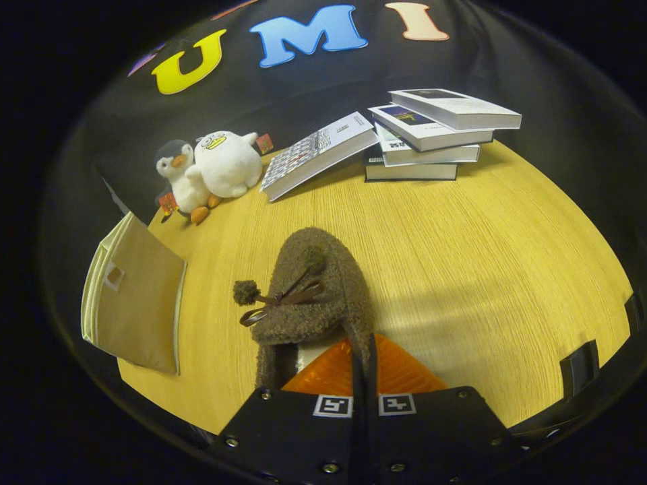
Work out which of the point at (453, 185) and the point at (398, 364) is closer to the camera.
The point at (398, 364).
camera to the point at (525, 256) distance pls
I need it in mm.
Roughly 188 mm.
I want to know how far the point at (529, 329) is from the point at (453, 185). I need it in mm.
Roughly 271 mm.
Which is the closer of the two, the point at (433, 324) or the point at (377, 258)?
The point at (433, 324).
